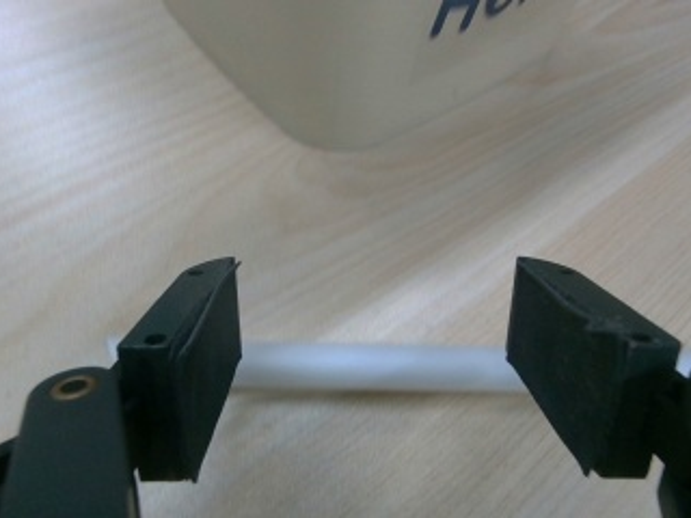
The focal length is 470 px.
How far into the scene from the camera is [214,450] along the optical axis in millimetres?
112

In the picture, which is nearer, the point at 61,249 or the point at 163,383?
the point at 163,383

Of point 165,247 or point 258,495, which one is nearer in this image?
point 258,495

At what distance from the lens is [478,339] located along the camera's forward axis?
0.133m

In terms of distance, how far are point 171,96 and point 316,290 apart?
10.0 cm

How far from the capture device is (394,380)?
0.402 feet

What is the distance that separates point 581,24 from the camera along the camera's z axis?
0.226 m

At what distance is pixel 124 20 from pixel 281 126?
96 millimetres

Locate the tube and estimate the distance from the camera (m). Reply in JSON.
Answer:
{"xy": [370, 365], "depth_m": 0.123}

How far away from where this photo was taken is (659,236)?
15.9 centimetres

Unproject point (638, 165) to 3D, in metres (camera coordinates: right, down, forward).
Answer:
(0.110, -0.035, 0.177)

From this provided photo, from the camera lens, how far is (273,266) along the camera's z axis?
0.141 meters

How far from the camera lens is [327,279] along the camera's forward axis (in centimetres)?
14.0

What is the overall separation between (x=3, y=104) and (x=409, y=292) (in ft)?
0.526

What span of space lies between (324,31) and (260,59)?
0.035 meters

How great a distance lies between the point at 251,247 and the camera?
5.66 inches

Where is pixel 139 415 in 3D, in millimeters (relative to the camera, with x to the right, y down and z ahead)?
(-30, 23, 68)
